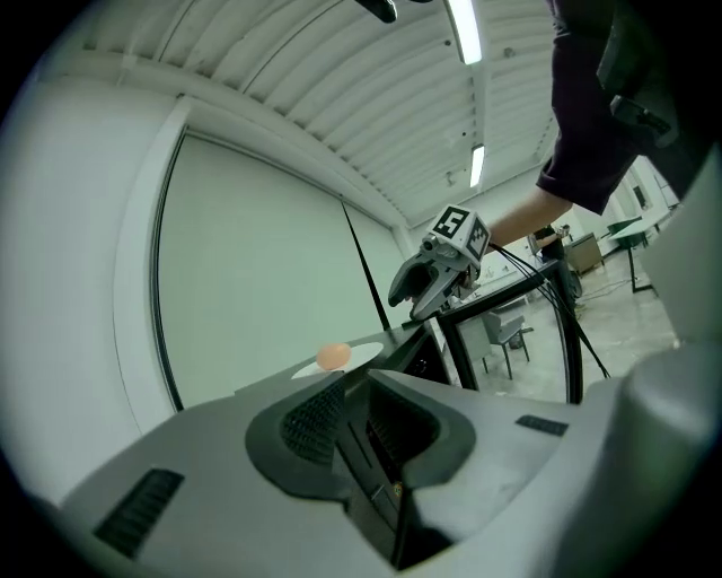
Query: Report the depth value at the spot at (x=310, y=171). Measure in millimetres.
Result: 1466 millimetres
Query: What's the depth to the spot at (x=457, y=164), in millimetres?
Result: 2331 millimetres
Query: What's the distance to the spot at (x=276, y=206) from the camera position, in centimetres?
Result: 107.3 centimetres
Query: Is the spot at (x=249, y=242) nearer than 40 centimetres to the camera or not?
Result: no
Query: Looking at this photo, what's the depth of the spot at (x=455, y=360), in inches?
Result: 14.0 inches
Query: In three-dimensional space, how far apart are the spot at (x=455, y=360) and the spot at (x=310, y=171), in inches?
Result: 74.2 inches
